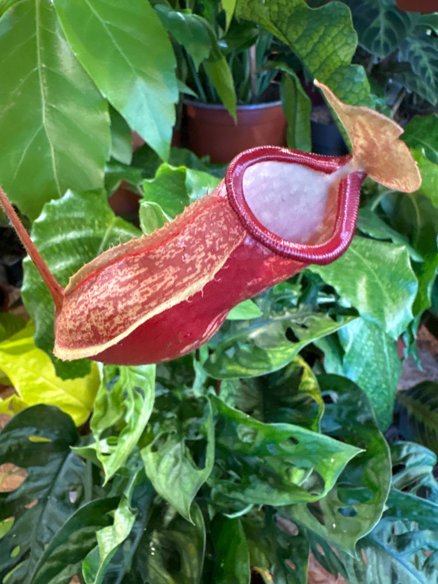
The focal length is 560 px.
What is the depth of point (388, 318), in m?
0.444
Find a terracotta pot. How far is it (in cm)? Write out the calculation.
Pixel: (230, 133)
Edge pixels: (187, 132), (286, 124)
Apparent span = √((286 - 187)² + (132 - 124)²) = 99 px
Physical span ≈ 11.5 cm
Distance from the camera = focal length × physical span / apparent span = 560 × 11.5 / 99 = 65.1 cm
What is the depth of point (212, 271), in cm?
30.8
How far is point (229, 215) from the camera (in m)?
0.317
